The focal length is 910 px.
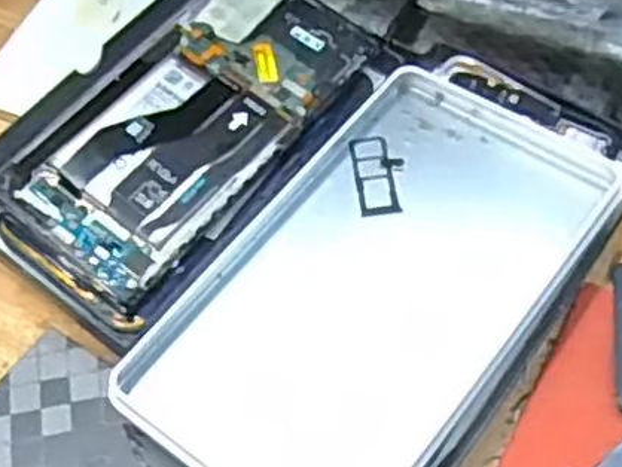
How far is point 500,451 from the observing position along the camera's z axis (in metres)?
0.336

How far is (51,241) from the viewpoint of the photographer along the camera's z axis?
332 mm

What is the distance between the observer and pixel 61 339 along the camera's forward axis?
1.121 ft

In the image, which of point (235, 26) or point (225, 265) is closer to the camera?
point (225, 265)

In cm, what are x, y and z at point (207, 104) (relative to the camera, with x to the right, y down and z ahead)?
(-4.2, -5.1, 36.6)

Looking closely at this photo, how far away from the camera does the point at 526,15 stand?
0.373 m

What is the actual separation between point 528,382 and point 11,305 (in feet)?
0.679

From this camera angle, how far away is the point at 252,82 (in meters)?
0.374

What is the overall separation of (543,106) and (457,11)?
0.178ft

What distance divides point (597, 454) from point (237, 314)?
5.44 inches

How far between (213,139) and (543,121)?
0.133 m

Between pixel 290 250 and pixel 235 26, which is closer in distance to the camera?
pixel 290 250

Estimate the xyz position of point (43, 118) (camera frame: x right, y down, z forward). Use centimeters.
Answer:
(-10.6, -4.6, 35.6)

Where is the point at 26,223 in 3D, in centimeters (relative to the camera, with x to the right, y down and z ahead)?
(-10.7, -0.4, 33.4)

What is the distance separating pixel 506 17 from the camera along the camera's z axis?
37.7 cm

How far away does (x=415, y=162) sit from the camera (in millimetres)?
363

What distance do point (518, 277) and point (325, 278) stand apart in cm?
6.9

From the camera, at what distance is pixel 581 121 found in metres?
0.380

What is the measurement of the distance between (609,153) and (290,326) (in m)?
0.144

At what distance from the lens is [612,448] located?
33.3 cm

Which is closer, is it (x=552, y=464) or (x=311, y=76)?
(x=552, y=464)
